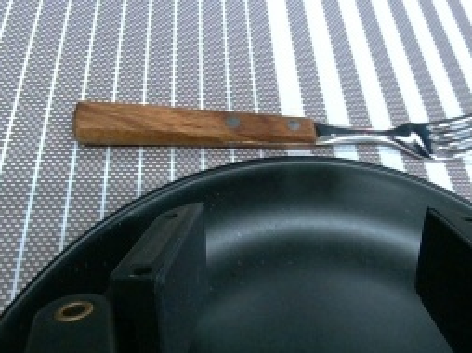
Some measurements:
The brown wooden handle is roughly 15 mm across.
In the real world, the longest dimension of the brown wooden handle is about 98 mm.
